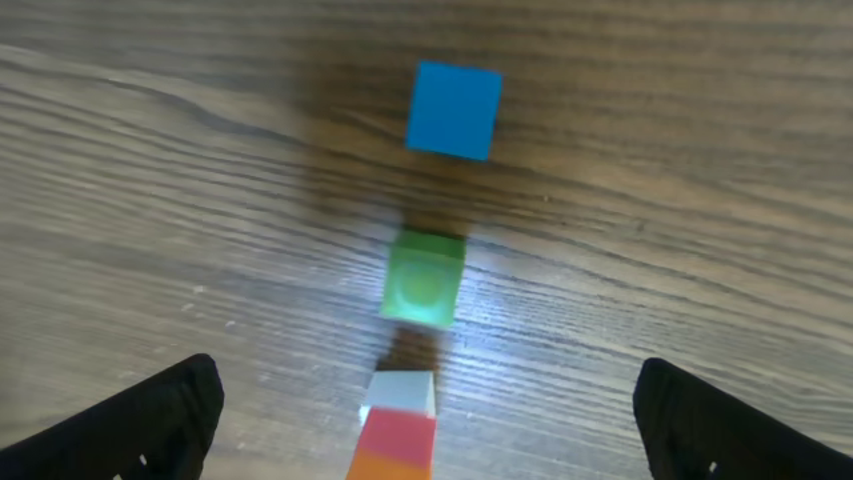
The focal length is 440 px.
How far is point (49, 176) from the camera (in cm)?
18.2
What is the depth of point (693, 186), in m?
0.158
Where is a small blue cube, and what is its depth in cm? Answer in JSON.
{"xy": [457, 91], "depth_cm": 13.2}
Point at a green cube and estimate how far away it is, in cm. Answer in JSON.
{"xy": [428, 255], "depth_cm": 14.5}
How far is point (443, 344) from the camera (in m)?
0.183
